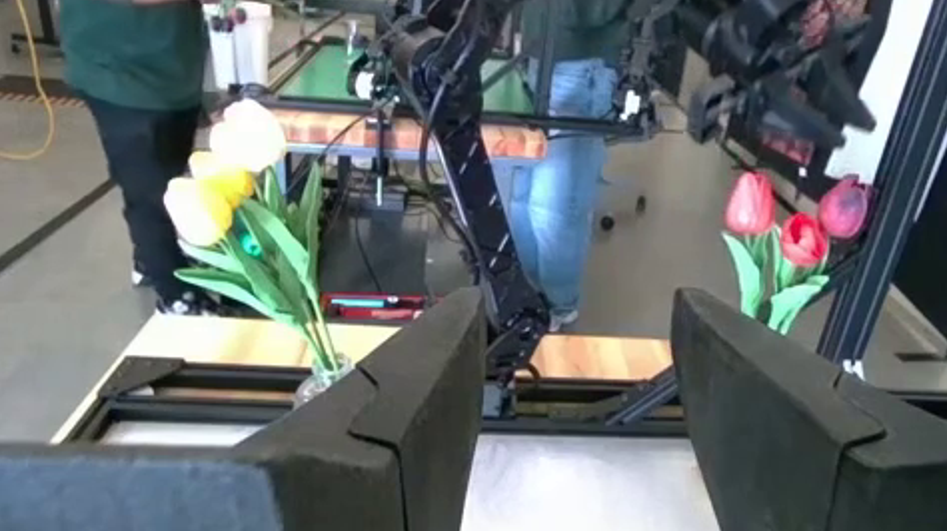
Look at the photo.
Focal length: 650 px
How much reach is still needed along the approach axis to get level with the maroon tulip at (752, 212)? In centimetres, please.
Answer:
approximately 36.9 centimetres
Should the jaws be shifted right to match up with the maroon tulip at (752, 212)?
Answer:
yes
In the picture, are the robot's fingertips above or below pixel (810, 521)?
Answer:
above
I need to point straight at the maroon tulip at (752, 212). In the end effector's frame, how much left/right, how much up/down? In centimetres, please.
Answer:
right: 16.0 centimetres, then down: 11.6 centimetres
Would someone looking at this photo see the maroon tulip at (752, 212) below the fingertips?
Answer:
no
